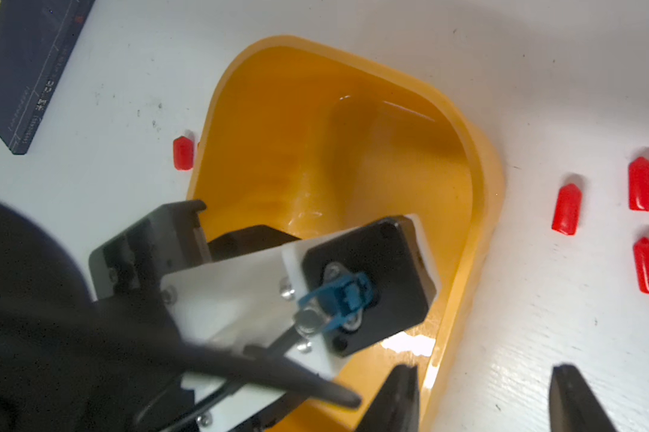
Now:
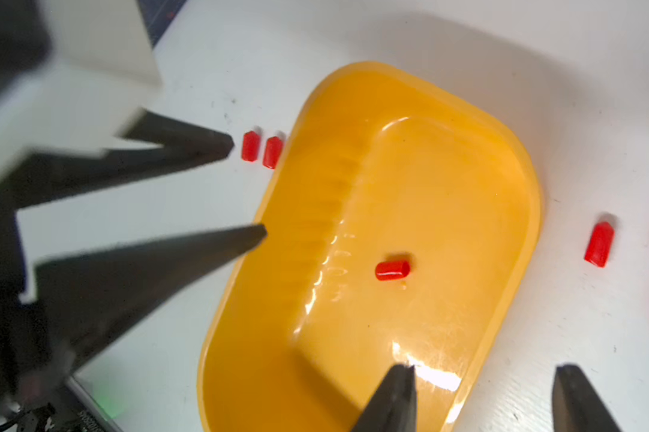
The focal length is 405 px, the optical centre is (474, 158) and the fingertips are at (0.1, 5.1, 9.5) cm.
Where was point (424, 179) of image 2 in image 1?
[370, 164]
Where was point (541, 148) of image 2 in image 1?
[496, 112]
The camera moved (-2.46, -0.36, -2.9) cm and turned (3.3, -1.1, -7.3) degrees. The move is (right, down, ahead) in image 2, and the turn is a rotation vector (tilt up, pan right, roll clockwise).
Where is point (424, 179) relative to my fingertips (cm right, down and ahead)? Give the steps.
In image 1: (370, 164)
Lens distortion: small
Corrected for the turn = (370, 164) rotated by (-3.3, 1.1, 7.3) degrees = (377, 174)
Parallax in x = 377 - 424 = -47 px
Pixels from centre = 377 - 474 = -97 px
Depth = (focal length × move right - pixels from centre × move ahead) / parallax = (405 × (-2.46) - (-97) × (-2.9)) / (-47) = (-996.3 - 281.3) / (-47) = -1277.6 / (-47) = 27.2 cm
Right of the camera = (x - centre x) × depth / focal length = (424 - 474) × 27.2 / 405 = -3.4 cm
Down from the camera = (y - centre y) × depth / focal length = (179 - 158) × 27.2 / 405 = 1.4 cm
Offset = (right, down, depth) - fingertips = (-3.4, 1.4, 27.2) - (0.1, 5.1, 9.5) = (-3.5, -3.7, 17.7) cm
If I closed now, would that point be between the fingertips? no
